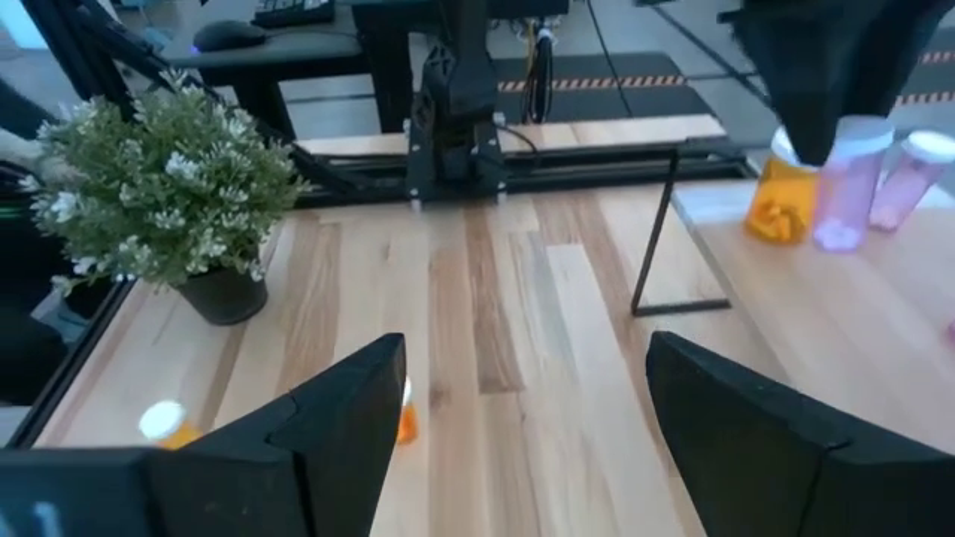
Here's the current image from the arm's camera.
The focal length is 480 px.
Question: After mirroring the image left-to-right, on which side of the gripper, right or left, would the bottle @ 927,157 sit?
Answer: Left

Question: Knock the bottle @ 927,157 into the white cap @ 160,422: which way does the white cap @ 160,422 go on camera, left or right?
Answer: Left

